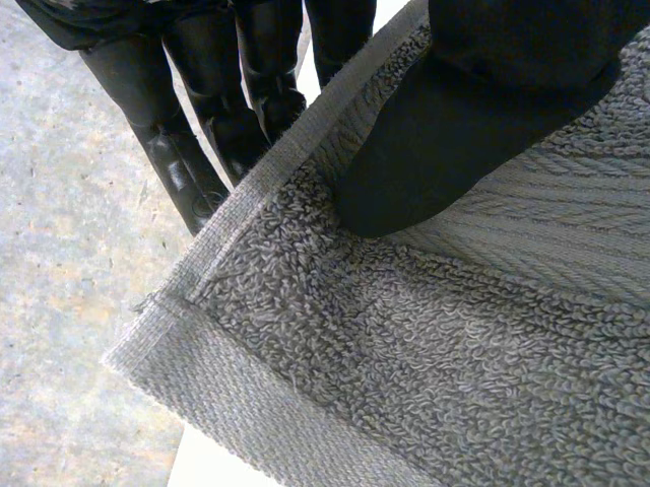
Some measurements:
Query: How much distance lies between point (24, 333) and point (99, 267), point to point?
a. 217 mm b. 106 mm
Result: b
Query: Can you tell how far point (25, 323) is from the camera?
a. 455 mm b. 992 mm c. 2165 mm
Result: a
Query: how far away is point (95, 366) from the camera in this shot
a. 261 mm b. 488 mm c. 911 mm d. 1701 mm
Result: b
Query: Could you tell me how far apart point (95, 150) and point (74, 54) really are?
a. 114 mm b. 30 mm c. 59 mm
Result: a
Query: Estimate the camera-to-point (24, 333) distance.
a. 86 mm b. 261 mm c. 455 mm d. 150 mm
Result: c
